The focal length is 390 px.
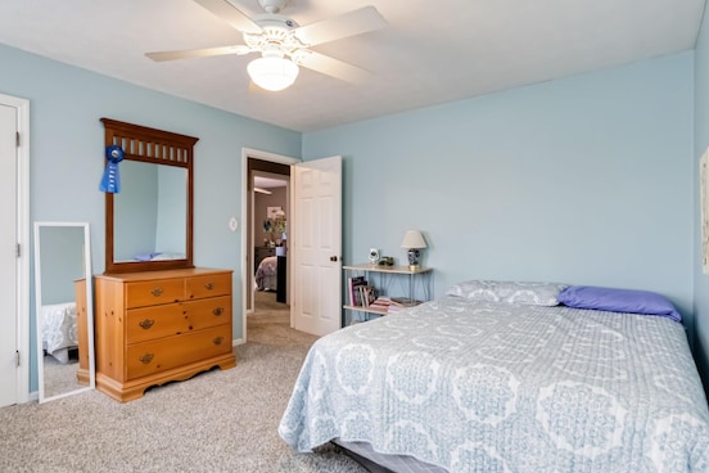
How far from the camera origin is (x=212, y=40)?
2.59 meters

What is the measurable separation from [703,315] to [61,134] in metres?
4.39

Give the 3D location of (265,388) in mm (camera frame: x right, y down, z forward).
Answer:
(-693, 1176, 2963)

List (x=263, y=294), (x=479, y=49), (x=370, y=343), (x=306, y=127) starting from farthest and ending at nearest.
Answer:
(x=263, y=294)
(x=306, y=127)
(x=479, y=49)
(x=370, y=343)

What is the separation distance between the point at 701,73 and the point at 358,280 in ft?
10.0

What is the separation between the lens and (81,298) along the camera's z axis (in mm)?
2902

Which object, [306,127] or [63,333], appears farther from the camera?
[306,127]

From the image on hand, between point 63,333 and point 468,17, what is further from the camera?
point 63,333

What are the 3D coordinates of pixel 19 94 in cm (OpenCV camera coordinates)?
(-231, -98, 265)

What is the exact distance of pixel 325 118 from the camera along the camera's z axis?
4375 millimetres

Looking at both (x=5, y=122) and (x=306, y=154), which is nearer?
(x=5, y=122)

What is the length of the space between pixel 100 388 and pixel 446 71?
3.59 m

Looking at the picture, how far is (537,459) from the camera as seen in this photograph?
1362mm

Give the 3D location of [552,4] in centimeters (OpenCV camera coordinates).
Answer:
(108, -126, 224)

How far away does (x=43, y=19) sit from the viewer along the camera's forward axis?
7.56 ft

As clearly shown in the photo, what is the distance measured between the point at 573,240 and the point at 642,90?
3.84ft

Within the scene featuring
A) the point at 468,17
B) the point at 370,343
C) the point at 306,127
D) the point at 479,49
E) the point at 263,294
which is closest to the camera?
the point at 370,343

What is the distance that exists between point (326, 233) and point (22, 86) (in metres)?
2.87

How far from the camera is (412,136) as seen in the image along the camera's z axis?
414cm

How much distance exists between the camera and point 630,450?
1228mm

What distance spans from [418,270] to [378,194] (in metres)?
1.05

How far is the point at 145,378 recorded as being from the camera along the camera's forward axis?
281 cm

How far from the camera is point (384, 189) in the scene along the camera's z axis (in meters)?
4.34
